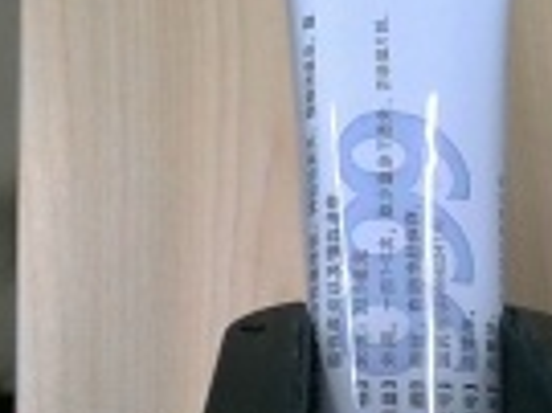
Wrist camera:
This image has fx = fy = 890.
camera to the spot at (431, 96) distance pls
approximately 9.2 cm
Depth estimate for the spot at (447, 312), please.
approximately 8.4 cm
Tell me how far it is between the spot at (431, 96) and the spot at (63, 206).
approximately 16.1 cm
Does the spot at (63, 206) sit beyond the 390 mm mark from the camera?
no
